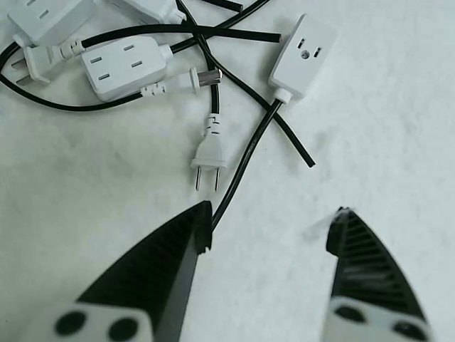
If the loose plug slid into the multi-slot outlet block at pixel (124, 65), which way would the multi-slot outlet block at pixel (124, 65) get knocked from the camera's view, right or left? left
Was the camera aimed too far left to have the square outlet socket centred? yes
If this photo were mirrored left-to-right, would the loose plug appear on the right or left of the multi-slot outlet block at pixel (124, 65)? left
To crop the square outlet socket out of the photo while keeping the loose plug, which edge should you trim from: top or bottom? top
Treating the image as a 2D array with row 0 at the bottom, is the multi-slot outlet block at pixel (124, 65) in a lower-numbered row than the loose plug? no
